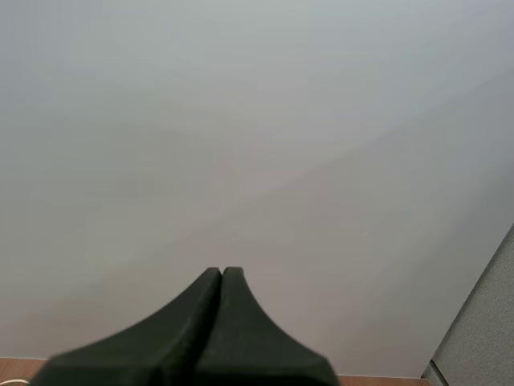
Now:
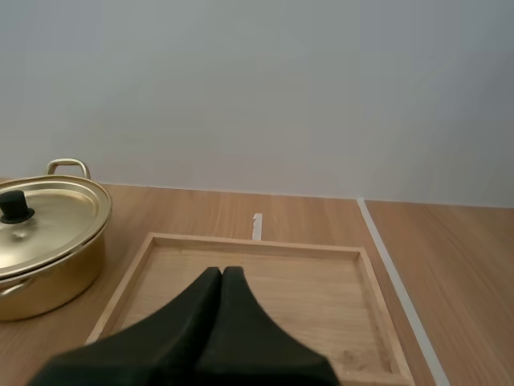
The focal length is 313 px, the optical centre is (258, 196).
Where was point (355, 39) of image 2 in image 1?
[283, 273]
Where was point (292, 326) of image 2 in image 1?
out of view
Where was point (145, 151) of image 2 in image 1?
[96, 336]
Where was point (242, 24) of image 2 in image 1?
[189, 260]
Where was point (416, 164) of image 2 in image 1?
[337, 350]
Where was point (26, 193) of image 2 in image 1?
out of view
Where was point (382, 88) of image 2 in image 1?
[306, 303]
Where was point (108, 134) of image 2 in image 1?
[60, 324]
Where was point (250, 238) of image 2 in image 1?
out of view
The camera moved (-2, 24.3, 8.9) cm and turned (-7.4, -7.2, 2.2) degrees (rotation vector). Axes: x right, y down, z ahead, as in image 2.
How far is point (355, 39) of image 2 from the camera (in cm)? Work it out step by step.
Same point in image 1: (283, 273)
Lens distortion: small
With the camera's turn undone = (283, 273) rotated by (7.4, 7.2, -2.2) degrees = (324, 230)
Parallax in y = 230 - 39 = 191 px
Pixels from centre = 230 - 196 = 34 px
Depth = (focal length · move down - pixels from centre · move ahead) / parallax = (313 · 24.3 - 34 · 8.9) / 191 = (7605.9 - 302.6) / 191 = 7303.3 / 191 = 38.2 cm
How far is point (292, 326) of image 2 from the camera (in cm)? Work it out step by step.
Same point in image 1: out of view, so can't triangulate
Estimated depth ≈ 29.1 cm
